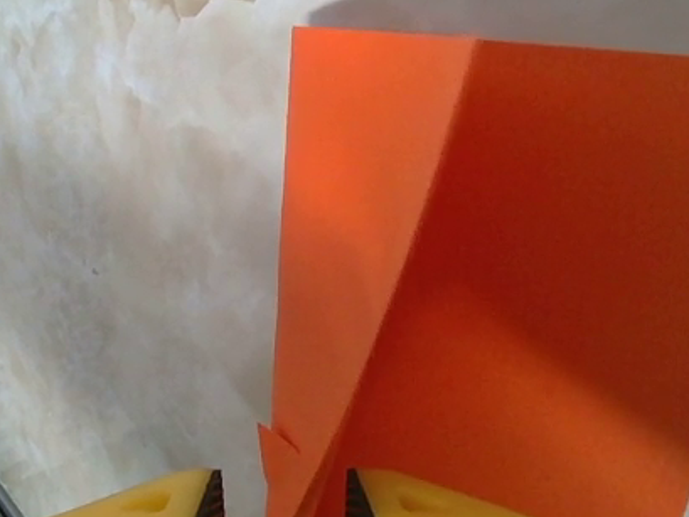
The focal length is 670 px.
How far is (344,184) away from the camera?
0.140 meters

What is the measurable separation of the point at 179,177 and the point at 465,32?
0.342 ft

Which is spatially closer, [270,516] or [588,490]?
[588,490]

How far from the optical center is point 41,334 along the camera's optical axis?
0.302 metres

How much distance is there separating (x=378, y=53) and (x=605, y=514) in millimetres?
91

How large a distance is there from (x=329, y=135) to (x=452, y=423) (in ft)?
0.210

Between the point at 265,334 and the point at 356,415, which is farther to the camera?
the point at 265,334

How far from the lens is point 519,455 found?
118 mm

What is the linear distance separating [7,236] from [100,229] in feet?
0.369

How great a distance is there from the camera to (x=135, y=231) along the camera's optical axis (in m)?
0.218

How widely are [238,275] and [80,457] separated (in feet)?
0.540

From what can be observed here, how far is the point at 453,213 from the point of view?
0.388 feet

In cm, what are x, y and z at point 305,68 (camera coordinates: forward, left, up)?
(14.7, 0.9, 4.2)

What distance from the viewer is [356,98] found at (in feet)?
0.444

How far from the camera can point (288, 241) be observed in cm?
16.1

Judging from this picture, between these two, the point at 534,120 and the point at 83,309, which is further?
the point at 83,309

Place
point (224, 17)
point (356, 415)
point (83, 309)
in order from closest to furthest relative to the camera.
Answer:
point (356, 415) → point (224, 17) → point (83, 309)

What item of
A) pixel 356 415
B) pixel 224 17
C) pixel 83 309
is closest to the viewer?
pixel 356 415

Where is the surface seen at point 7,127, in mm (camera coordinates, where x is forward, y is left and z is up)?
(295, 158, 62)

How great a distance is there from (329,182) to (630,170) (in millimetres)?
64

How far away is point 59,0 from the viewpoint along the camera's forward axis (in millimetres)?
235

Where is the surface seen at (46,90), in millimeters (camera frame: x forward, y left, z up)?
(256, 120, 68)

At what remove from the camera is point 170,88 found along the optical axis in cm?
18.9
